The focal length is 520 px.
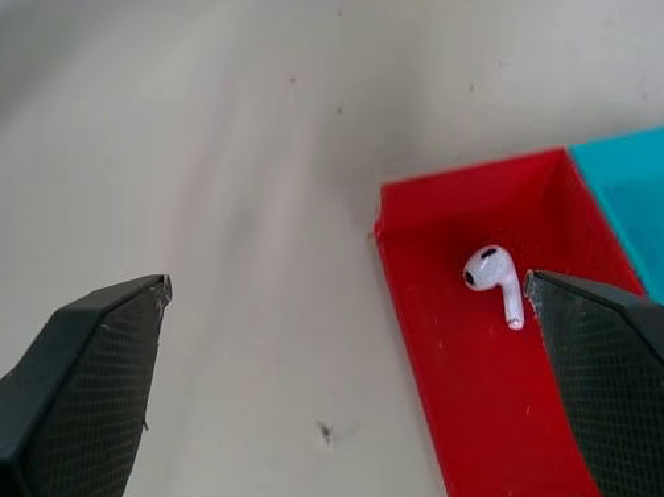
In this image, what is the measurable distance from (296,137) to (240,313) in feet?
0.315

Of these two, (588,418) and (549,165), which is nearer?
(588,418)

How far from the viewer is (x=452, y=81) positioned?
27.5 centimetres

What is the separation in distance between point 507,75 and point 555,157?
9.0 cm

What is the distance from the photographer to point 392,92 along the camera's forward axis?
0.273 metres

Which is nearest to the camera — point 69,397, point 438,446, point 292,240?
point 69,397

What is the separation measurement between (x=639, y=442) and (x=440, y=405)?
0.112 m

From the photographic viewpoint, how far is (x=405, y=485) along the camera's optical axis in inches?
7.03

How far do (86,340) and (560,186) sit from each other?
18.5cm

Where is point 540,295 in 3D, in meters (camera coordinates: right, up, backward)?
(0.041, -0.009, -0.103)

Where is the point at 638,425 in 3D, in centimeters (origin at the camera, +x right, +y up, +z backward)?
(4.1, -2.4, -7.0)

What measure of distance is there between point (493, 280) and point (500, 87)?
125mm

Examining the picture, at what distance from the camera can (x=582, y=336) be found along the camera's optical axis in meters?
0.085

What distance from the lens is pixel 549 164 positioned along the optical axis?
8.05 inches

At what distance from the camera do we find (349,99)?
0.898 ft

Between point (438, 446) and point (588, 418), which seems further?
point (438, 446)

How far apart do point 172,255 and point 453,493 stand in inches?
6.03

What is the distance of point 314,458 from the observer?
7.38 inches

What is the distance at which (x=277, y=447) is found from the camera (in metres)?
0.190

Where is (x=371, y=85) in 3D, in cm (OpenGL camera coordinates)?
(2.1, 8.7, -27.8)

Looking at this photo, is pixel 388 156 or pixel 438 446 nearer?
pixel 438 446

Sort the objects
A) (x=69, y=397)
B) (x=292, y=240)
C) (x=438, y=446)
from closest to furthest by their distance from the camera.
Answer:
(x=69, y=397)
(x=438, y=446)
(x=292, y=240)

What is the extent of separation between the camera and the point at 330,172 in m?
0.251
